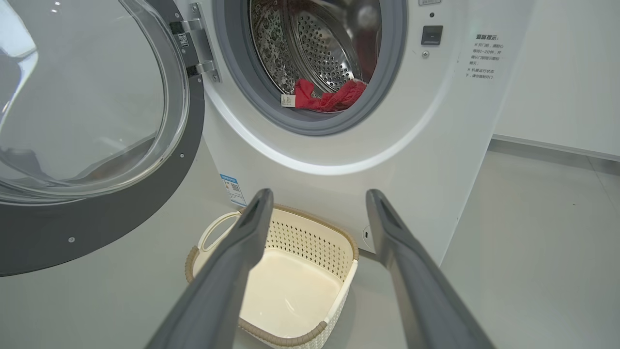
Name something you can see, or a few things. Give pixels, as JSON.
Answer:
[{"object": "basket", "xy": [300, 242]}, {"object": "clothes", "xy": [324, 99]}]

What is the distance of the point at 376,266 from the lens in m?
0.528
